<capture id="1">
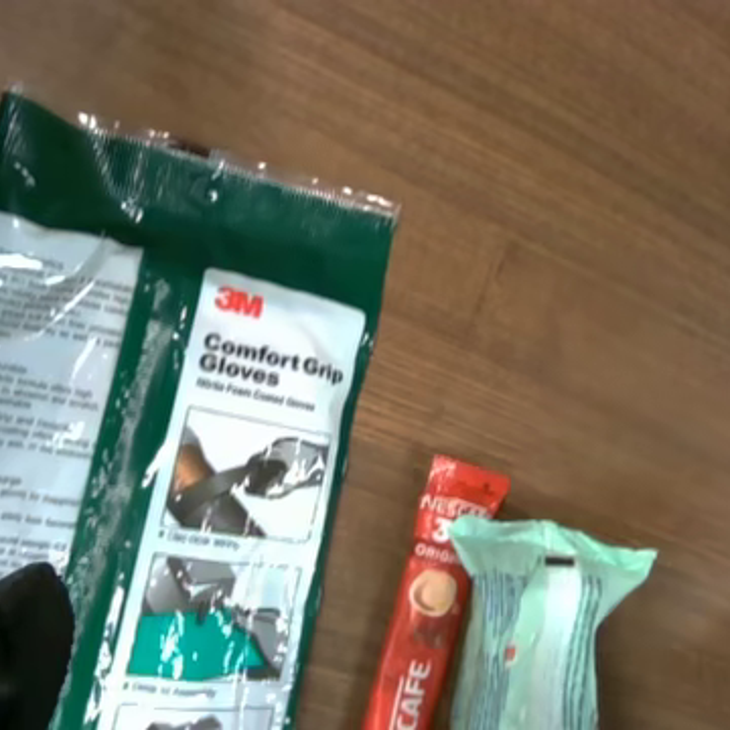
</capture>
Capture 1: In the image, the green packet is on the left.
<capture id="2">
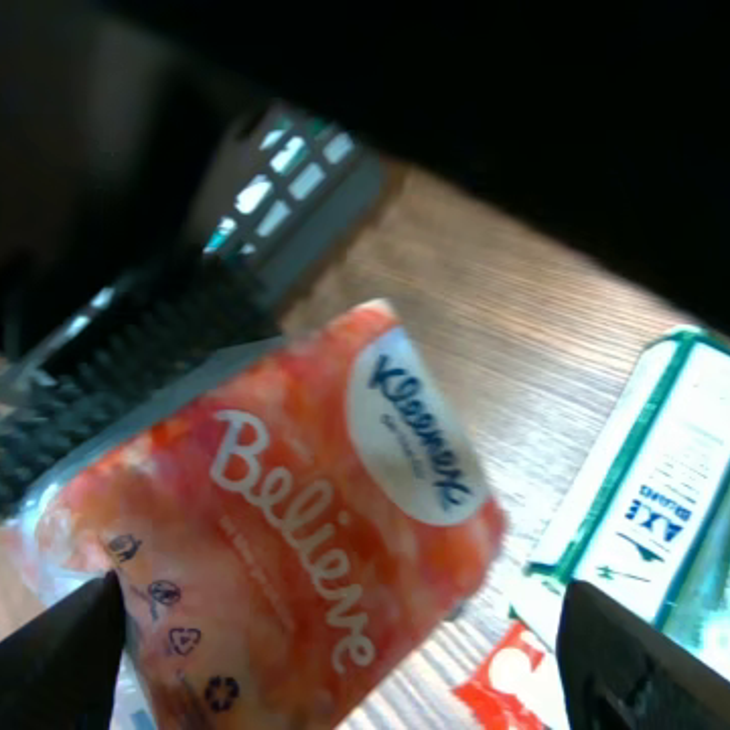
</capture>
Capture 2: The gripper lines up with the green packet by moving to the right.
